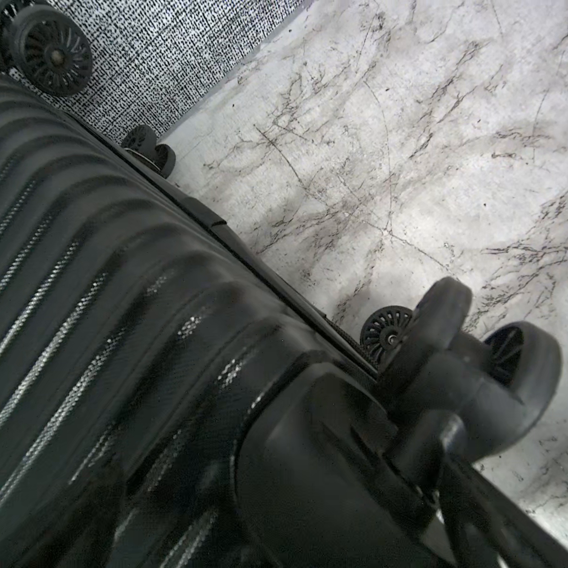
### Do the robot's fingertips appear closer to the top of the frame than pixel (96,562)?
yes

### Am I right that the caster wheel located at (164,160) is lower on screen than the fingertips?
no

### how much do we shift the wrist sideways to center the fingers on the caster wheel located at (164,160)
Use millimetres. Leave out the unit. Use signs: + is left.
117

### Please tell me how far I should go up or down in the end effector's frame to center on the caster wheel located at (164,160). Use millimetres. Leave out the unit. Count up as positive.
46

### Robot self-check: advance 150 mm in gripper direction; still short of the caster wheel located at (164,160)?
yes

